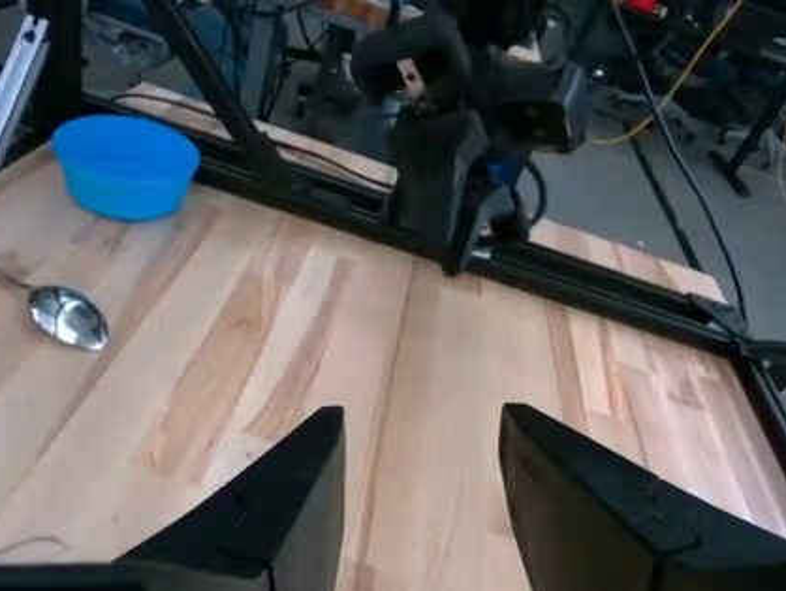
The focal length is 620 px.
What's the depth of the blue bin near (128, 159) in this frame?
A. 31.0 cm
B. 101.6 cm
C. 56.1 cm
C. 56.1 cm
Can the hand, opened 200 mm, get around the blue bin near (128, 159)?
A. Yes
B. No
A. Yes
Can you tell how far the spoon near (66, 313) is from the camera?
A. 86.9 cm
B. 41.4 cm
B. 41.4 cm
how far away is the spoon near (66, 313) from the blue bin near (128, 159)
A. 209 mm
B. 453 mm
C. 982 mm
A. 209 mm
